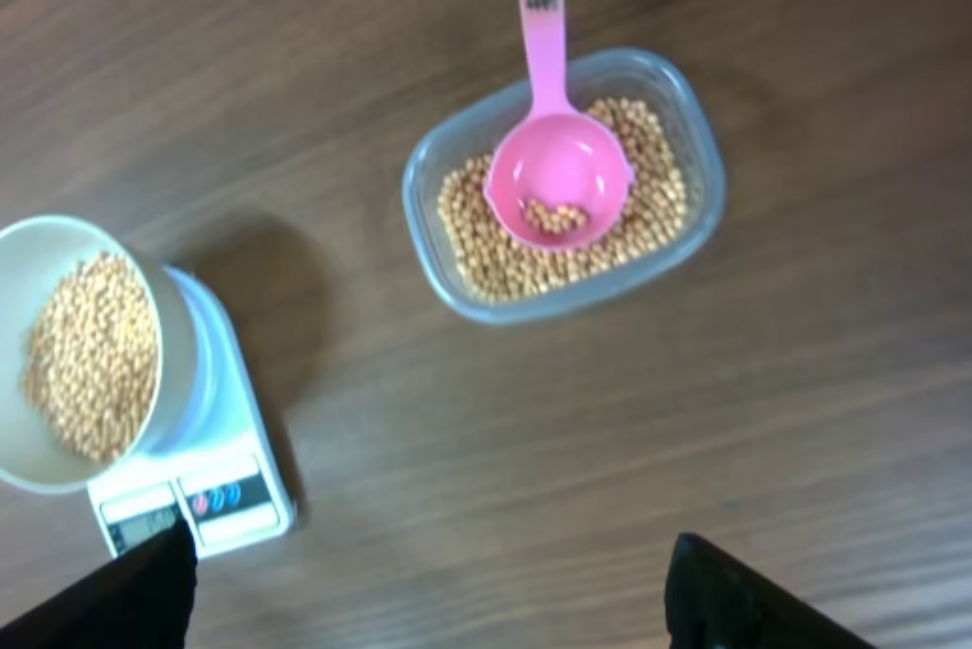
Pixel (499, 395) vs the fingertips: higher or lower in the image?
higher
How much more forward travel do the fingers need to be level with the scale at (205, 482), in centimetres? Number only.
28
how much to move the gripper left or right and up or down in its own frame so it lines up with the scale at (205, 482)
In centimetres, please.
left by 16 / down by 20
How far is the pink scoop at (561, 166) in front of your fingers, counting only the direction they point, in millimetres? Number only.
289
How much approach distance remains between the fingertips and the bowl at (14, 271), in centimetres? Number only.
31
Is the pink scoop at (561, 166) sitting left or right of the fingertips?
right
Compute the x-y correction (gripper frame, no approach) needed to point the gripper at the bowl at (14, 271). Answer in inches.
left by 11 / down by 2
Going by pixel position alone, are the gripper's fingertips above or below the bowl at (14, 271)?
below
